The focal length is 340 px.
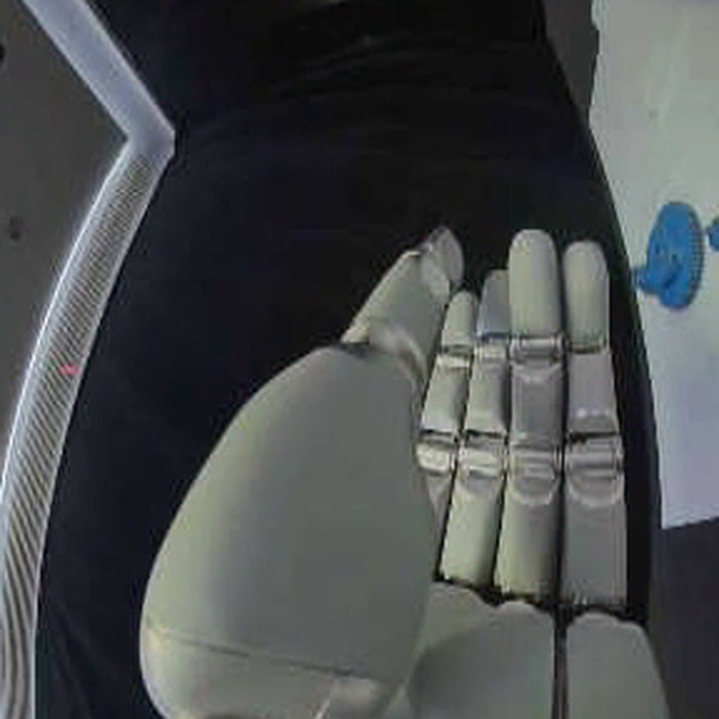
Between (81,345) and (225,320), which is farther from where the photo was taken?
(81,345)

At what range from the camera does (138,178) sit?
5.262 ft

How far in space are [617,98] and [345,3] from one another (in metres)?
1.286

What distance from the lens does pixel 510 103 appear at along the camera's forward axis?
818mm

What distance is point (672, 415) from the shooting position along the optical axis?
0.192m

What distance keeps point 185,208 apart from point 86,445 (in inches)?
36.91

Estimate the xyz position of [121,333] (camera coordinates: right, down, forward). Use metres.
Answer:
(-1.047, -0.103, 1.300)

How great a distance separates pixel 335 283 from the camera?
2.810 ft

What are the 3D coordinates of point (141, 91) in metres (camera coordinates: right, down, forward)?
(-1.313, -1.301, 1.591)

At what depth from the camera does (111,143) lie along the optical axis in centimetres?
150.2

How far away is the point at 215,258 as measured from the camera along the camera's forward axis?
1.127 meters

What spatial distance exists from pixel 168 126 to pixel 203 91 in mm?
366

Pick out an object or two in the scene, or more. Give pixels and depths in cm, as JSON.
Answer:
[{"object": "gear", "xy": [670, 253], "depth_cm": 16.6}]

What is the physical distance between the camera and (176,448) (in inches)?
36.82

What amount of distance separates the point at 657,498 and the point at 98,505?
1531 mm

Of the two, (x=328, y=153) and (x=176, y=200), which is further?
(x=176, y=200)

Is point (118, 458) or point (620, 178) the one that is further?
point (118, 458)

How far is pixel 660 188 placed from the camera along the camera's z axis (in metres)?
0.189
